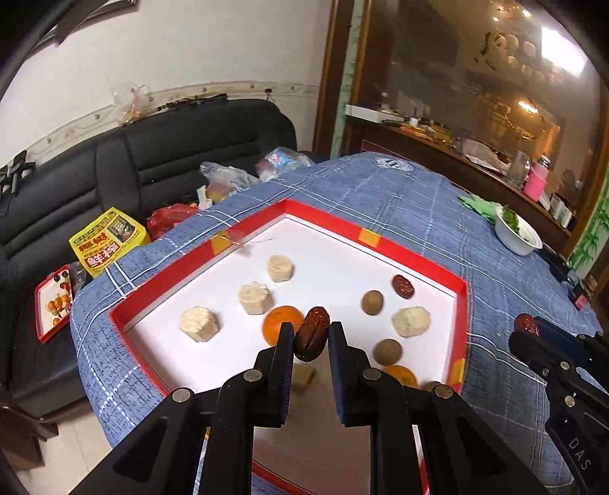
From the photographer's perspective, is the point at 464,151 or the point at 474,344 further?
the point at 464,151

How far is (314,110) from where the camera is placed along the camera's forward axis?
1.367 m

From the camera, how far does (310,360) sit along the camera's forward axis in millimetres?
110

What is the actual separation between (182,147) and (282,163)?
18.28 inches

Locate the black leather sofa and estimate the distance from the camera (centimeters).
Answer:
(160,152), 76.1 centimeters

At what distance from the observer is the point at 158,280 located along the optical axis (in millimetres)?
175

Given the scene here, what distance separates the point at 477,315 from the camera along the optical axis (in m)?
0.226

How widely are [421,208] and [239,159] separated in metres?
0.922

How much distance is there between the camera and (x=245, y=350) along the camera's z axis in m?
0.168

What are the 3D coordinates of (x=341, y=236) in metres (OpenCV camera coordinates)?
(0.046, -0.043, 0.293)

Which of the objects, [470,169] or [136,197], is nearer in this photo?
[470,169]

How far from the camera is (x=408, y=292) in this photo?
0.745 feet

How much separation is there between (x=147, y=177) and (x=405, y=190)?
3.118 feet

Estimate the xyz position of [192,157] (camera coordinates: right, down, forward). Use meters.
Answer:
(-0.507, -0.505, 0.871)

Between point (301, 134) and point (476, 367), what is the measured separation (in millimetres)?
1618

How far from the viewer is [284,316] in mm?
160

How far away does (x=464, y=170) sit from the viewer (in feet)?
2.241

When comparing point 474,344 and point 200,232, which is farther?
point 200,232
